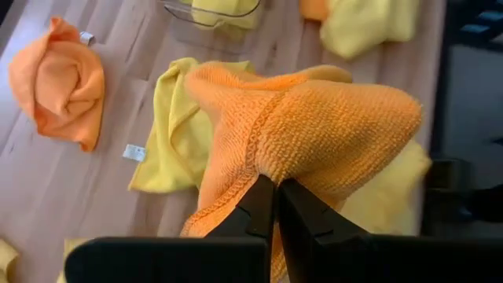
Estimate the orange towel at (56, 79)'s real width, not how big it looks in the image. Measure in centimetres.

12.2 centimetres

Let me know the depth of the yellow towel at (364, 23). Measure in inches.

14.9 inches

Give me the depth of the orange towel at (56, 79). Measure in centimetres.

35.5 centimetres

